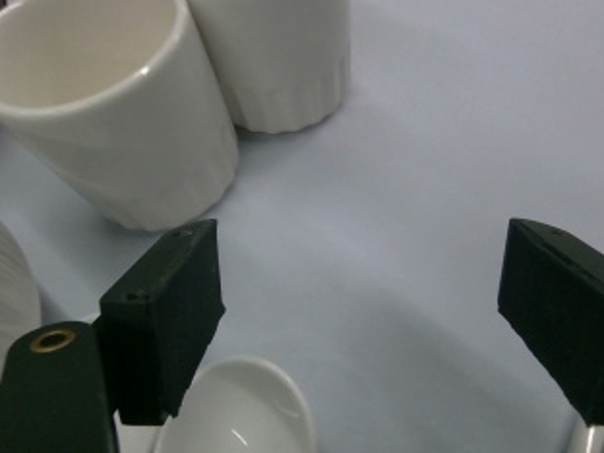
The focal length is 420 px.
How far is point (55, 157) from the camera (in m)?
0.117
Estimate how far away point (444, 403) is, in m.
0.126
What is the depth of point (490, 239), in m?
0.151
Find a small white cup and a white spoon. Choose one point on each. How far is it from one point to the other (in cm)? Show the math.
Small white cup: at (90, 70), depth ≈ 14.9 cm
White spoon: at (246, 411), depth ≈ 11.3 cm
Gap in the image plane ≈ 12.2 cm
Depth gap = 14.9 − 11.3 = 3.6 cm
Total distance = √(gap in the image plane² + depth gap²) = √(12.2² + 3.6²) = 12.7 cm
